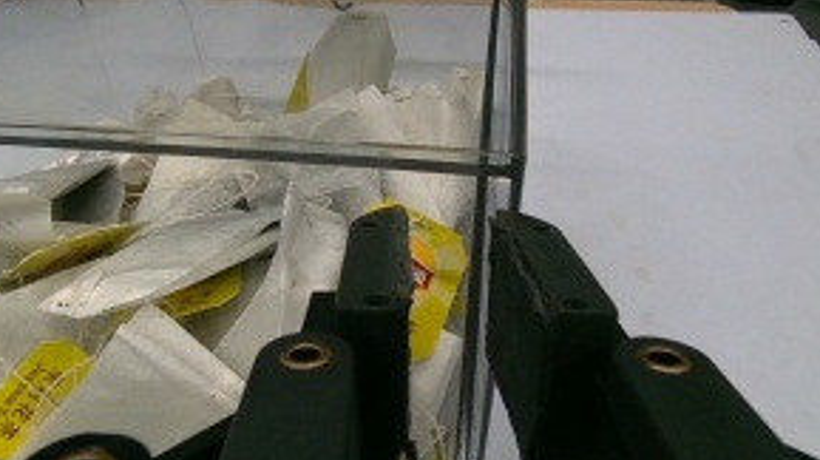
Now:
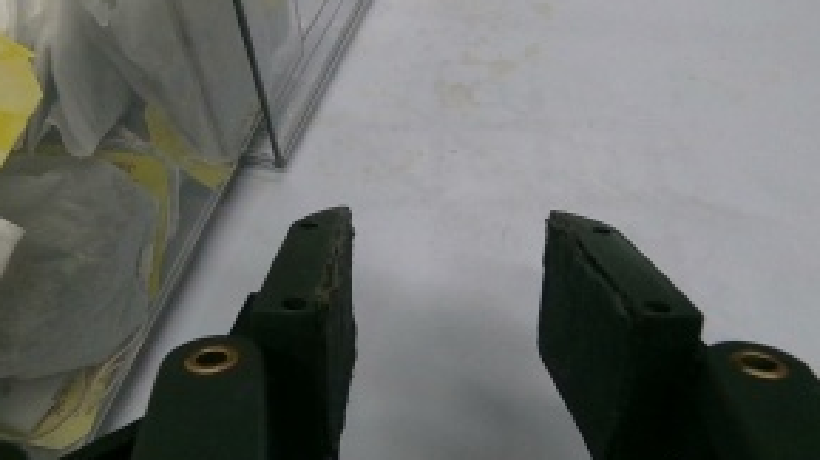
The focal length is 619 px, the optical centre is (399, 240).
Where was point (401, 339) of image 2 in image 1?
out of view
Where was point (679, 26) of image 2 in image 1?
[757, 284]
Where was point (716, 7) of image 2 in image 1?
[780, 261]
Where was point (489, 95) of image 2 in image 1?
hidden
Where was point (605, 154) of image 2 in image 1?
hidden
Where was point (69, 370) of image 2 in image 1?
out of view
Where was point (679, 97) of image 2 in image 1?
[783, 359]
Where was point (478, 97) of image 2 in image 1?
hidden
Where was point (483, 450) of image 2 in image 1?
out of view
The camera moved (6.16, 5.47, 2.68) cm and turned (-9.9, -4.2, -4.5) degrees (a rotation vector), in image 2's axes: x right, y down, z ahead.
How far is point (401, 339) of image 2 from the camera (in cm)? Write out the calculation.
Same point in image 1: out of view, so can't triangulate
Depth by eye ≈ 13.2 cm
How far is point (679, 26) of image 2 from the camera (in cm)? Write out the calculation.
Same point in image 1: (757, 284)
Lens distortion: small
Corrected for the turn = (757, 284) rotated by (9.9, 4.2, 4.5) degrees = (819, 208)
Shift in y = 208 − 26 = 182 px
Pixels from centre = 208 − 240 = -32 px
Depth = (focal length × move down − pixels from centre × move ahead) / shift = (619 × 5.47 − (-32) × 2.68) / 182 = (3385.93 − (-85.76)) / 182 = 3471.69 / 182 = 19.1 cm
